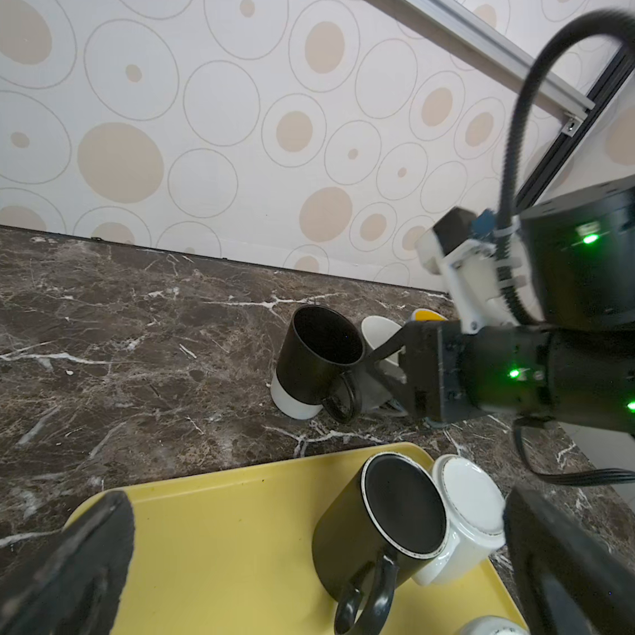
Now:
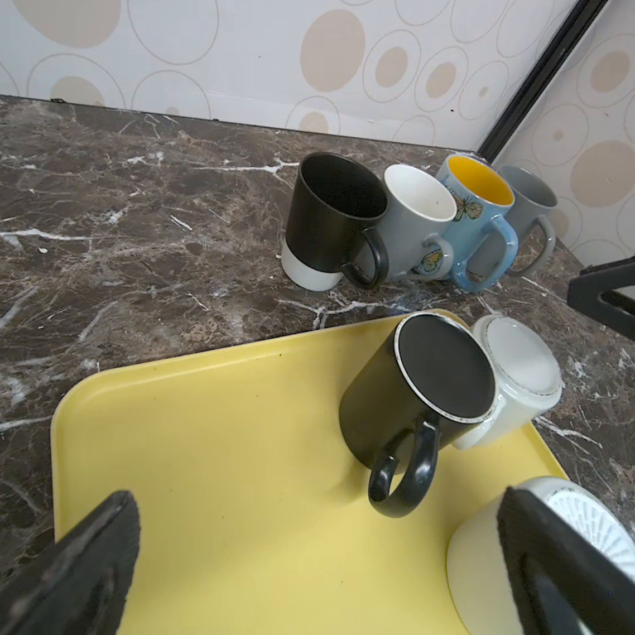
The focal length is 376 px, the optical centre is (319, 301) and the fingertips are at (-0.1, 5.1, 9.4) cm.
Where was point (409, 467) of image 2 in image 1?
[368, 600]
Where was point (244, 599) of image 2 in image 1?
out of view
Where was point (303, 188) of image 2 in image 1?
[293, 334]
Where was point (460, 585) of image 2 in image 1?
out of view
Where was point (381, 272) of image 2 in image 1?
[355, 409]
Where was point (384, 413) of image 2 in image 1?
[350, 546]
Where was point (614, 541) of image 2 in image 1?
out of view
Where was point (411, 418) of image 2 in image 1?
[373, 552]
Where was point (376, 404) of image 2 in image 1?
[343, 538]
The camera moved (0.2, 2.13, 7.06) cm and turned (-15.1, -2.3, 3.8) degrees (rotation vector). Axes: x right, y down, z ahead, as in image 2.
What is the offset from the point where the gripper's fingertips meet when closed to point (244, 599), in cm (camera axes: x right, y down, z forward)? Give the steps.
Match in image 1: out of view, so can't triangulate
Depth by eye ≈ 22.0 cm
Right of the camera ≈ -4.4 cm
Down from the camera ≈ 16.4 cm
Offset = (right, down, depth) - fingertips = (-4.4, 16.4, 22.0) - (-0.1, 5.1, 9.4) = (-4.3, 11.3, 12.6) cm
Between the fingers? no
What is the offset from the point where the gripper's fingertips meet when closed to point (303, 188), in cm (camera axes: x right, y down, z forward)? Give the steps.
Match in image 1: (293, 334)
Lens distortion: small, but non-square pixels can throw off triangulation
Depth by eye ≈ 31.7 cm
Right of the camera ≈ -1.4 cm
Down from the camera ≈ -8.8 cm
Offset = (right, down, depth) - fingertips = (-1.4, -8.8, 31.7) - (-0.1, 5.1, 9.4) = (-1.3, -13.9, 22.3) cm
Between the fingers? no
